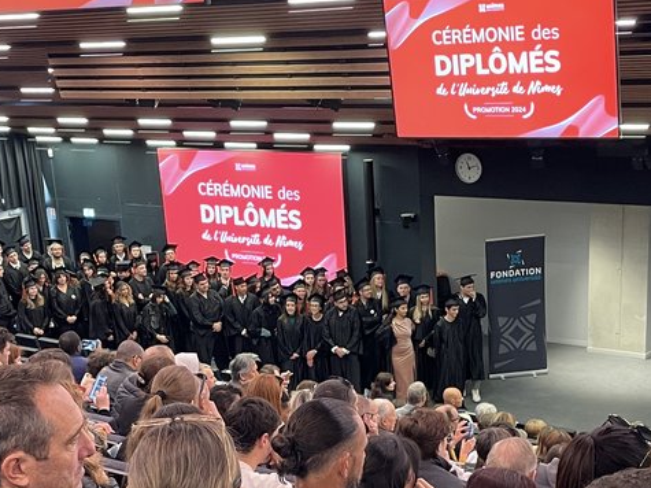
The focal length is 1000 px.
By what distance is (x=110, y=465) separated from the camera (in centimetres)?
424

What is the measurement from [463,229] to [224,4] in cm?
763

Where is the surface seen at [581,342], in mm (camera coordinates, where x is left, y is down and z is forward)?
(-3537, 1377, 14042)

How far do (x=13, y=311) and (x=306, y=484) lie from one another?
11.7 m

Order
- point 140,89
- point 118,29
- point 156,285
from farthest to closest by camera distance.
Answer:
point 156,285 > point 140,89 > point 118,29

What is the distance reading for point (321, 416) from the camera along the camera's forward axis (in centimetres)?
307

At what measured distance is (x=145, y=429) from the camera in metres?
2.35

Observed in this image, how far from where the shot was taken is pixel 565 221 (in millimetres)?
14011

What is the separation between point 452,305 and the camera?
11.6 m

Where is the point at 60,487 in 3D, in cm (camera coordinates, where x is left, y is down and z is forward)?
(64, 58, 232)

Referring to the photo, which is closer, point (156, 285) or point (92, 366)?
point (92, 366)

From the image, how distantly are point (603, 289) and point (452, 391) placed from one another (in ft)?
18.4

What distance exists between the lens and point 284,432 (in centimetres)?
316

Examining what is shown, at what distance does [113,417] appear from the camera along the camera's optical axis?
557 cm

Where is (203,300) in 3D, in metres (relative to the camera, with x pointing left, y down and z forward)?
(1.56, 0.73, 12.57)

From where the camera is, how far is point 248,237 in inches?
580

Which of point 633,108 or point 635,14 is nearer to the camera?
point 635,14

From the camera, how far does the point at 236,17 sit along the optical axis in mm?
8575

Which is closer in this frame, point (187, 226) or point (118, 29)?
point (118, 29)

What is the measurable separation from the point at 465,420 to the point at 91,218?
1047 centimetres

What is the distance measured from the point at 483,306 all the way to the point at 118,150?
7.11 m

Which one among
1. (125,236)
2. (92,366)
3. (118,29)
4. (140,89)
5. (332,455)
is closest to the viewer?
(332,455)

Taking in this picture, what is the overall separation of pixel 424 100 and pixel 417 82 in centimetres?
14
